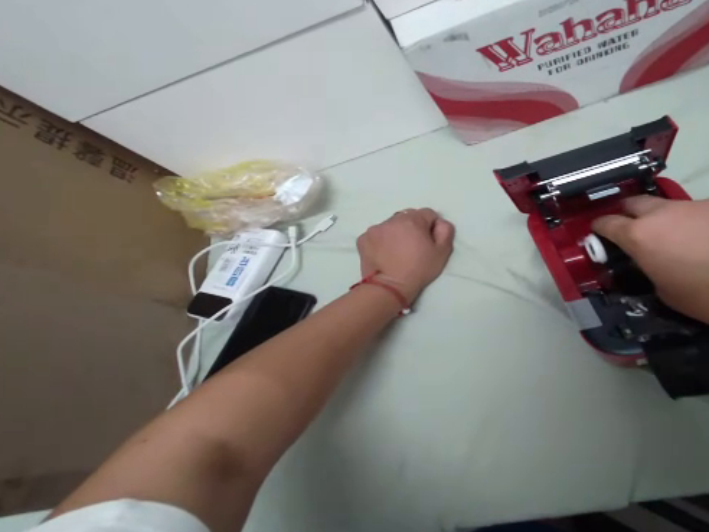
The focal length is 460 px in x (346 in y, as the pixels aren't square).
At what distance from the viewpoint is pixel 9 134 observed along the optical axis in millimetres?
460

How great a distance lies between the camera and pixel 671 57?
15.35 inches

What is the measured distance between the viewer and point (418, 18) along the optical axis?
1.223ft

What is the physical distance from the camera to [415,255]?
43.8cm

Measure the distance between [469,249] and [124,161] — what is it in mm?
426

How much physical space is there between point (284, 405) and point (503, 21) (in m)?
0.425

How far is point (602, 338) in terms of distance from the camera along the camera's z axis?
274 millimetres

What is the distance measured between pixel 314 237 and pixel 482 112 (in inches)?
10.82

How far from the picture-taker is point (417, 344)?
43.6cm

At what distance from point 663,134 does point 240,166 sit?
18.41 inches

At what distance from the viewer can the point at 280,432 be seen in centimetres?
32.4

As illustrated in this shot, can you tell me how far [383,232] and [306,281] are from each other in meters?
0.137

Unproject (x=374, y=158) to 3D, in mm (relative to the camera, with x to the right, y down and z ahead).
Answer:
(25, -182, 572)

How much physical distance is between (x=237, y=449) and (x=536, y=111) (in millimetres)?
474

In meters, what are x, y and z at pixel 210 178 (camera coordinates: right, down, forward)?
(-0.176, -0.146, 0.585)

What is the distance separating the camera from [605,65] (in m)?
0.391

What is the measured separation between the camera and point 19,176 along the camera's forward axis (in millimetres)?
462

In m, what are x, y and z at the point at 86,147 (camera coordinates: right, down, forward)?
(-0.288, -0.174, 0.529)
